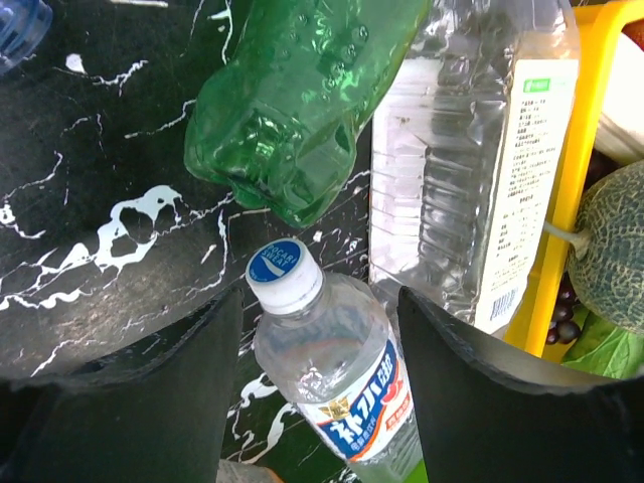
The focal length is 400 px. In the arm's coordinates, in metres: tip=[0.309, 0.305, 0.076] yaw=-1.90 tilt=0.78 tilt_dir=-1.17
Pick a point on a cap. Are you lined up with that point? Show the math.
Cap: pixel (285, 277)
Going straight down, the gripper lands at: (294, 279)
Offset right in the picture ~ -0.003 m
Offset up in the picture ~ 0.001 m
Picture right, in the arm's axes = (cos(yaw), sin(yaw)) = (cos(-1.90), sin(-1.90)) = (-0.323, -0.946)
Picture up, in the arm's axes = (-sin(yaw), cos(yaw)) = (0.946, -0.323)
Move = offset right * picture right + offset up * picture up = -0.003 * (-0.323, -0.946) + 0.001 * (0.946, -0.323) = (0.002, 0.003) m
Goal = tip + move = (0.309, 0.305) + (0.002, 0.003) = (0.311, 0.308) m
Distance to move = sqrt(0.002**2 + 0.003**2) = 0.004 m
Lined up (within 0.02 m)? 0.004 < 0.02, so yes
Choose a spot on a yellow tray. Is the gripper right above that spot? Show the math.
Yellow tray: pixel (600, 22)
Going straight down, the gripper lands at: (294, 279)
Offset right in the picture ~ 0.193 m
Offset up in the picture ~ 0.106 m
Picture right, in the arm's axes = (cos(yaw), sin(yaw)) = (cos(-1.90), sin(-1.90)) = (-0.323, -0.946)
Picture up, in the arm's axes = (-sin(yaw), cos(yaw)) = (0.946, -0.323)
Move = offset right * picture right + offset up * picture up = 0.193 * (-0.323, -0.946) + 0.106 * (0.946, -0.323) = (0.038, -0.217) m
Goal = tip + move = (0.309, 0.305) + (0.038, -0.217) = (0.347, 0.088) m
Distance to move = sqrt(0.038**2 + (-0.217)**2) = 0.220 m
Lined up (within 0.02 m)? 0.220 >= 0.02, so no
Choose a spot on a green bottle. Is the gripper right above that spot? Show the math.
Green bottle: pixel (278, 120)
Going straight down, the gripper lands at: (294, 279)
Offset right in the picture ~ -0.012 m
Offset up in the picture ~ 0.063 m
Picture right, in the arm's axes = (cos(yaw), sin(yaw)) = (cos(-1.90), sin(-1.90)) = (-0.323, -0.946)
Picture up, in the arm's axes = (-sin(yaw), cos(yaw)) = (0.946, -0.323)
Move = offset right * picture right + offset up * picture up = -0.012 * (-0.323, -0.946) + 0.063 * (0.946, -0.323) = (0.063, -0.009) m
Goal = tip + move = (0.309, 0.305) + (0.063, -0.009) = (0.372, 0.296) m
Distance to move = sqrt(0.063**2 + (-0.009)**2) = 0.064 m
Lined up (within 0.02 m)? 0.064 >= 0.02, so no
